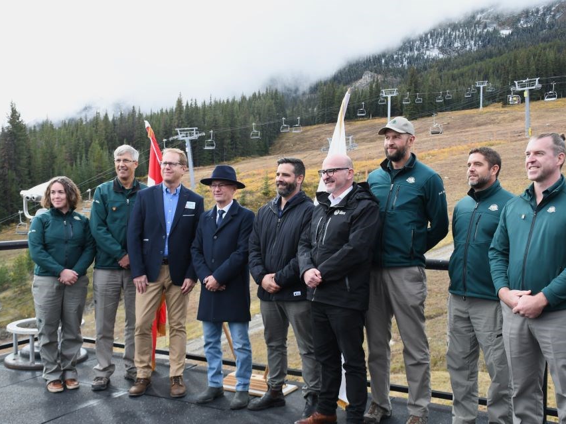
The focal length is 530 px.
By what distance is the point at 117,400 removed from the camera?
4363 mm

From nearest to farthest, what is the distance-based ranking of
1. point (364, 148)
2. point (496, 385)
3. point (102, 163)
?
point (496, 385), point (364, 148), point (102, 163)

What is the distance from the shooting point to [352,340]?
3.66m

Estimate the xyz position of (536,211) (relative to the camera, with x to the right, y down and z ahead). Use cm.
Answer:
(146, -1, 302)

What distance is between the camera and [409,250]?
367cm

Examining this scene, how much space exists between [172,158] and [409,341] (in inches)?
97.3

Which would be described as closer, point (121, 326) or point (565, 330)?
point (565, 330)

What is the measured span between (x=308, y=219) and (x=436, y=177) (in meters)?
1.00

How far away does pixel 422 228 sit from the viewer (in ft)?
12.3

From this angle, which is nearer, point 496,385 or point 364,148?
point 496,385

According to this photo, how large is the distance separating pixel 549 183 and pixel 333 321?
164cm

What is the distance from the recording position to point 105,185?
4826 mm

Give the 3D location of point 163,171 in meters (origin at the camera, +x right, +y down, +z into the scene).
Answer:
(-1.03, -0.35, 4.62)

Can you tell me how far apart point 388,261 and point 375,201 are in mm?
437

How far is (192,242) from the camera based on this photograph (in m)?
4.60

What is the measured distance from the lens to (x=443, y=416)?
12.7 ft

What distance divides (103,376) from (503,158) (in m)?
36.5

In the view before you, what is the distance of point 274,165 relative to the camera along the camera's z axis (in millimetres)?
64539

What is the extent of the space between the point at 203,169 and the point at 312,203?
7012 centimetres

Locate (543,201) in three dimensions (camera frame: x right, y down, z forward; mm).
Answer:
(1486, -59, 2989)

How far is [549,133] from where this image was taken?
3025mm

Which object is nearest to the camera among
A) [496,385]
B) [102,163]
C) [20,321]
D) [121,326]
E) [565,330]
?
[565,330]

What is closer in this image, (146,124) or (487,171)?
(487,171)
